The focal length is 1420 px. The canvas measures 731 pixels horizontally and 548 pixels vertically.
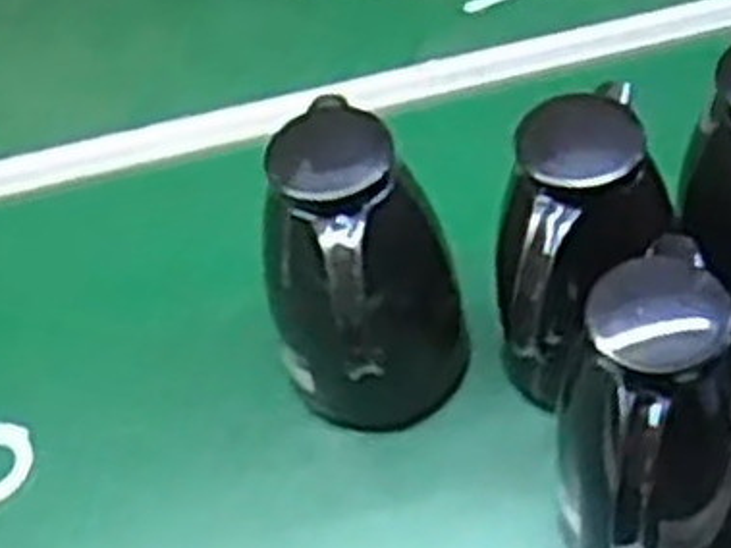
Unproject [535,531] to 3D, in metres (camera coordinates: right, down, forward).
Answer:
(0.111, 0.168, 0.925)

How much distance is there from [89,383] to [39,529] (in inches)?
4.37

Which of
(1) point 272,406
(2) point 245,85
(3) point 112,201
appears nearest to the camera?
(1) point 272,406

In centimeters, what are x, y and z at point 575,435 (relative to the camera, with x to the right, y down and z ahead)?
(13.2, 10.1, 88.4)

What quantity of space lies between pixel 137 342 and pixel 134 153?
0.188m

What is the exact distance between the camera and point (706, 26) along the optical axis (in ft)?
4.002

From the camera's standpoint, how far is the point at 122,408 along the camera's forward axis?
41.10 inches

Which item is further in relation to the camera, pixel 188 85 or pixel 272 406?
pixel 188 85

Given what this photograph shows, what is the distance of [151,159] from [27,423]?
250mm

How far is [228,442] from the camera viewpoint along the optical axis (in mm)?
1018

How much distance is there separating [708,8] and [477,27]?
21.4 centimetres

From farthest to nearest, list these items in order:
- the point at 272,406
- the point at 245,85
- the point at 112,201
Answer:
1. the point at 245,85
2. the point at 112,201
3. the point at 272,406

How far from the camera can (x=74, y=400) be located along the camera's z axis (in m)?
1.049

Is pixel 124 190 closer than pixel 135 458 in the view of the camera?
No

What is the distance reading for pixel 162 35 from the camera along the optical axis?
1.362 m

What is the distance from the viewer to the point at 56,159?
3.884 feet

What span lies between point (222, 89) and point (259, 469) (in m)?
0.500

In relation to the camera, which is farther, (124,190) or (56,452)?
(124,190)

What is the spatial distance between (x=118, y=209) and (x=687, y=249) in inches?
19.95

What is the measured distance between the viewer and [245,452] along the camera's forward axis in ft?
3.315

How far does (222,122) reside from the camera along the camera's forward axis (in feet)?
3.897

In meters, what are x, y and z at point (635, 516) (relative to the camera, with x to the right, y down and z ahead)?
(0.148, 0.133, 0.772)

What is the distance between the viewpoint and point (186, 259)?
1091 millimetres
